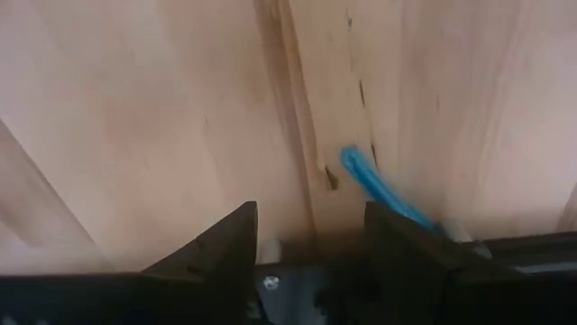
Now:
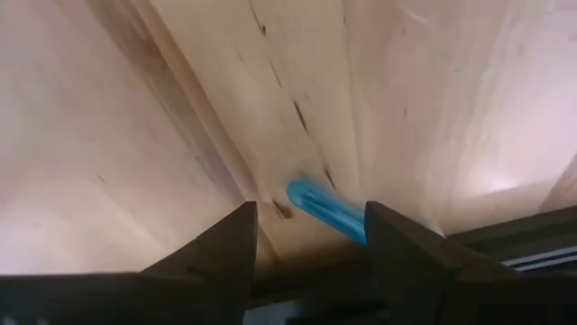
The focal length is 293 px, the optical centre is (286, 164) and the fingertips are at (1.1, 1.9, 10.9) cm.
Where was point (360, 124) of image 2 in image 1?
[403, 105]
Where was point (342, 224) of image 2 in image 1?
[382, 198]
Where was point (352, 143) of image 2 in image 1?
[395, 122]
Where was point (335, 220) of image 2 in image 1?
[374, 191]
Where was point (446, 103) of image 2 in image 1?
[470, 98]
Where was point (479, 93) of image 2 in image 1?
[495, 95]
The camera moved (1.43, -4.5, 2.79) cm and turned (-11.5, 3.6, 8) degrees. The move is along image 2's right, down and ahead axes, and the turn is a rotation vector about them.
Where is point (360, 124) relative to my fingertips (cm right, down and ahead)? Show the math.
Same point in image 1: (403, 105)
Lens distortion: small
Corrected for the turn = (403, 105) rotated by (11.5, -3.6, -8) degrees = (375, 27)
Shift in y = 27 - 124 = -97 px
Pixels from centre = 27 - 164 = -137 px
Depth = (focal length × move down - pixels from centre × move ahead) / shift = (293 × (-4.5) - (-137) × 2.79) / (-97) = (-1318.5 - (-382.23)) / (-97) = -936.27 / (-97) = 9.7 cm
Right of the camera = (x - centre x) × depth / focal length = (360 - 286) × 9.7 / 293 = 2.4 cm
Down from the camera = (y - centre y) × depth / focal length = (124 - 164) × 9.7 / 293 = -1.3 cm
Offset = (right, down, depth) - fingertips = (2.4, -1.3, 9.7) - (1.1, 1.9, 10.9) = (1.3, -3.2, -1.2) cm
Is that point where the fingertips would close? no
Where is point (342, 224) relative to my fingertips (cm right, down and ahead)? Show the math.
Same point in image 1: (382, 198)
Lens distortion: small
Corrected for the turn = (382, 198) rotated by (11.5, -3.6, -8) degrees = (362, 127)
Shift in y = 127 - 224 = -97 px
Pixels from centre = 127 - 164 = -37 px
Depth = (focal length × move down - pixels from centre × move ahead) / shift = (293 × (-4.5) - (-37) × 2.79) / (-97) = (-1318.5 - (-103.23)) / (-97) = -1215.27 / (-97) = 12.5 cm
Right of the camera = (x - centre x) × depth / focal length = (342 - 286) × 12.5 / 293 = 2.4 cm
Down from the camera = (y - centre y) × depth / focal length = (224 - 164) × 12.5 / 293 = 2.6 cm
Offset = (right, down, depth) - fingertips = (2.4, 2.6, 12.5) - (1.1, 1.9, 10.9) = (1.3, 0.7, 1.6) cm
Is that point where the fingertips would close? maybe
